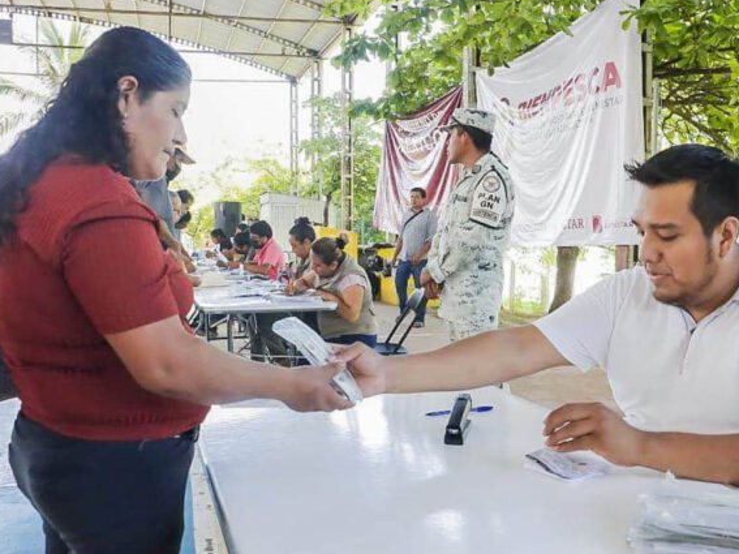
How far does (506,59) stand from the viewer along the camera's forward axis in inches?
185

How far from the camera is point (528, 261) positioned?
1071 centimetres

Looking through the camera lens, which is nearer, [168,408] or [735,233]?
[168,408]

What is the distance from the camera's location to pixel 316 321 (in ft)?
15.5

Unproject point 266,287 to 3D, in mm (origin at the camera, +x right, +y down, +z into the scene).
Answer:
(-833, 85, 5793)

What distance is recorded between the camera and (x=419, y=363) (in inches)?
61.8

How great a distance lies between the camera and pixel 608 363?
1.51m

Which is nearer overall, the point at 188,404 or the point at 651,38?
the point at 188,404

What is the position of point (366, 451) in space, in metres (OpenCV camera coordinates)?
(0.00, 0.32, 1.29)

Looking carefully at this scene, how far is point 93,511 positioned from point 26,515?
2.25 metres

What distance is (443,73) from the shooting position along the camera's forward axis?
6.74m

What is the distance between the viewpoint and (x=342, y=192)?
12536mm

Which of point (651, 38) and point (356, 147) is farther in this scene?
point (356, 147)

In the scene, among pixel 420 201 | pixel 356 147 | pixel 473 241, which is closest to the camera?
pixel 473 241

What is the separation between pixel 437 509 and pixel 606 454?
31 centimetres

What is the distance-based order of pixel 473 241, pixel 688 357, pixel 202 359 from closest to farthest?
1. pixel 202 359
2. pixel 688 357
3. pixel 473 241

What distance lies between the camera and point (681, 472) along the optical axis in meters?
1.08

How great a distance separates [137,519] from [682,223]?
1080mm

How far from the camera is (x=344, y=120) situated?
1260 centimetres

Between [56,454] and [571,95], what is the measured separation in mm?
3611

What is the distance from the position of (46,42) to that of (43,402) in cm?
2224

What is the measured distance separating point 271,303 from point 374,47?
2496 mm

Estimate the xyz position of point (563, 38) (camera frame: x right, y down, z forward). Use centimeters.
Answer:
(113, -139, 405)
